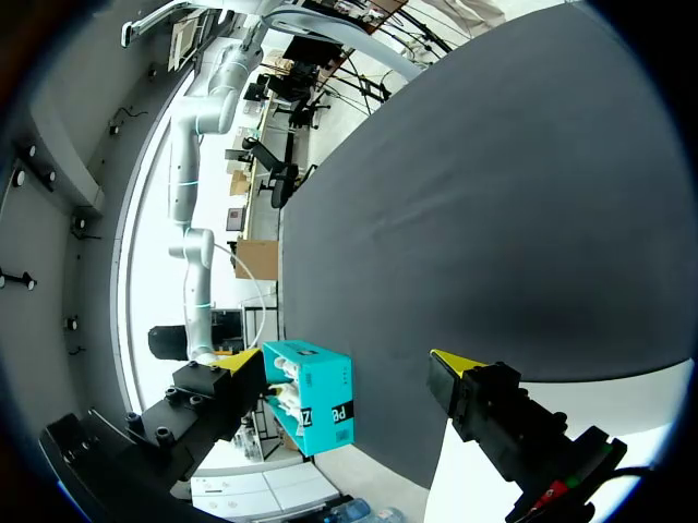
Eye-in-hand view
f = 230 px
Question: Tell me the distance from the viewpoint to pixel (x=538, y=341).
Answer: Roughly 22.2 cm

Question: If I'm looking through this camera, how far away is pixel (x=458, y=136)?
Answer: Roughly 34.3 cm

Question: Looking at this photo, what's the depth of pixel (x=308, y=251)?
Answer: Roughly 87.1 cm

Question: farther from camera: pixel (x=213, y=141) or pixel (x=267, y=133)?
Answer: Pixel (x=267, y=133)

